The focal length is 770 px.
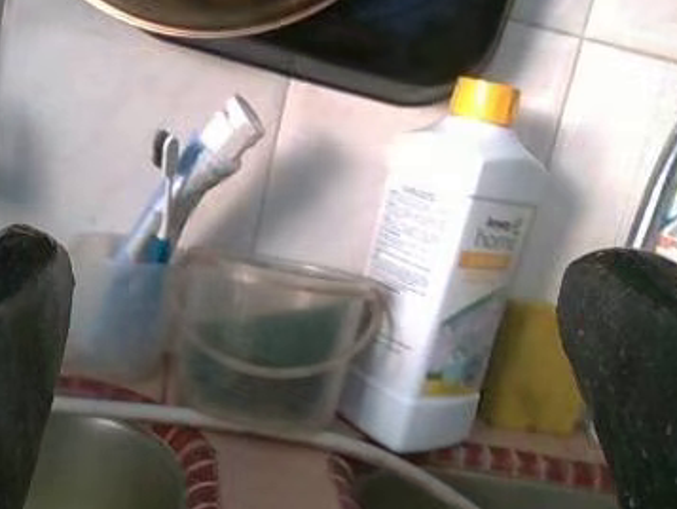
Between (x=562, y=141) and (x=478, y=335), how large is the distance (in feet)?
0.541

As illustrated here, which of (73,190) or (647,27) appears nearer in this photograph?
(73,190)

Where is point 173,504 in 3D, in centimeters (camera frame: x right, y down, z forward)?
(-8.5, 12.7, 38.6)

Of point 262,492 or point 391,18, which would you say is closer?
point 262,492

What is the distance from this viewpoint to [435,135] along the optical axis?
1.522 feet

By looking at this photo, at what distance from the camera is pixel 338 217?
1.758ft

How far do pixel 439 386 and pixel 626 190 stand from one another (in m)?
0.217

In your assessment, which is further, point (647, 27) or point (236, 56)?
point (647, 27)

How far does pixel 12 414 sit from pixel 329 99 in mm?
457

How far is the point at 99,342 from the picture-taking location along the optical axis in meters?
0.459

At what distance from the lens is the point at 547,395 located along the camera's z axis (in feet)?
1.844

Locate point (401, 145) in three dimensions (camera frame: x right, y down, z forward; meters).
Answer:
(0.038, -0.069, 0.482)

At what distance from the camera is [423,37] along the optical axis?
47.0 cm

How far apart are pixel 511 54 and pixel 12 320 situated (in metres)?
0.502

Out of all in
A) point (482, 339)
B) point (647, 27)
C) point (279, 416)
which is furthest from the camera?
point (647, 27)

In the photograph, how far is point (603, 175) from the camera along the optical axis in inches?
22.31

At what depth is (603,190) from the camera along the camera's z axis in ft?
1.868

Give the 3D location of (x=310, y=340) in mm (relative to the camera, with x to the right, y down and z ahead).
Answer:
(-17, 48, 434)

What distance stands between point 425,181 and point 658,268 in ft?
1.210

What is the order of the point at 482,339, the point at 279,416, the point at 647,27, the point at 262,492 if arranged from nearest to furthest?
1. the point at 262,492
2. the point at 279,416
3. the point at 482,339
4. the point at 647,27

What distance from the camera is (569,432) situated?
57.5 cm

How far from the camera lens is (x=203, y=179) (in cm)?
43.1

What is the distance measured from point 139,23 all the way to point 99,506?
0.288 metres
